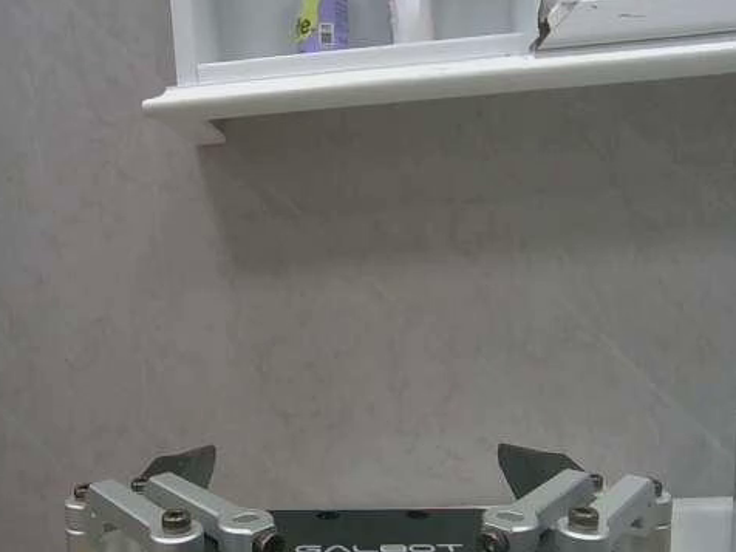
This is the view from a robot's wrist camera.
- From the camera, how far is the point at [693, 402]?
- approx. 57.9cm
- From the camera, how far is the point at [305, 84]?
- approx. 45.8cm
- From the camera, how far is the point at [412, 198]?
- approx. 58.0cm
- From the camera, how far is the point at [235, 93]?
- approx. 45.7cm
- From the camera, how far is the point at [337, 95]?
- approx. 46.3cm
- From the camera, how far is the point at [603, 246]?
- approx. 57.7cm
